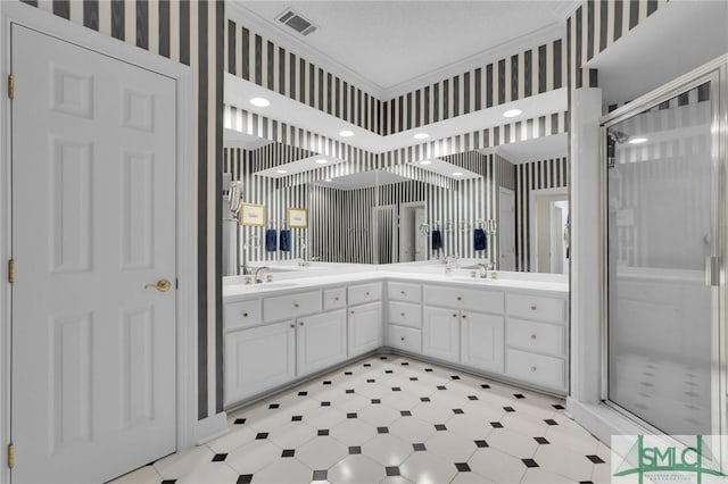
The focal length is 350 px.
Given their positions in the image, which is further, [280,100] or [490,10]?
[280,100]

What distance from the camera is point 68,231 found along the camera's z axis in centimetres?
163

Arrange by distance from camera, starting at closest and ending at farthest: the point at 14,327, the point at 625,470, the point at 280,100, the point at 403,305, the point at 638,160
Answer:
the point at 14,327, the point at 625,470, the point at 638,160, the point at 280,100, the point at 403,305

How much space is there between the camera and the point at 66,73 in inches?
63.7

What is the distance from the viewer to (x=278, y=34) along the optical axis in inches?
111

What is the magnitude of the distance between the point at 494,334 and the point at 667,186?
5.20 ft

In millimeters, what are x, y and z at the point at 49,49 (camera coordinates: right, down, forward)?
(-1430, -876, 1576)

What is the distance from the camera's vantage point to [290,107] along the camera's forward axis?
3160 mm

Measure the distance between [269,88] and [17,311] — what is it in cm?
218

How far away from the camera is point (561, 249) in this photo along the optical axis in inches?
119

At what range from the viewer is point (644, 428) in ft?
6.68

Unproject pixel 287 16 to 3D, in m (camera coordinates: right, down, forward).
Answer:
(-0.57, -1.69, 2.59)

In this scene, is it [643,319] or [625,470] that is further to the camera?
[643,319]

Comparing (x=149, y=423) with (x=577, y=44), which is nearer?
(x=149, y=423)

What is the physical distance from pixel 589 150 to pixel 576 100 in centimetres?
36

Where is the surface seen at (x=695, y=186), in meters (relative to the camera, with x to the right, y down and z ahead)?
(1.76, -0.29, 1.84)

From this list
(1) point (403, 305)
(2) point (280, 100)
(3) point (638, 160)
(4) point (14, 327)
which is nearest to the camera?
(4) point (14, 327)

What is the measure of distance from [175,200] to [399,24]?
2.08m

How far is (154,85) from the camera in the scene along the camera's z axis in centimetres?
190

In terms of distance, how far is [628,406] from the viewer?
2.21 m

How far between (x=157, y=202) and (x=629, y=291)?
2.91 meters

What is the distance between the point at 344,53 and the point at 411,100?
2.93 feet

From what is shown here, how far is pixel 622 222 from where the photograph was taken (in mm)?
2260
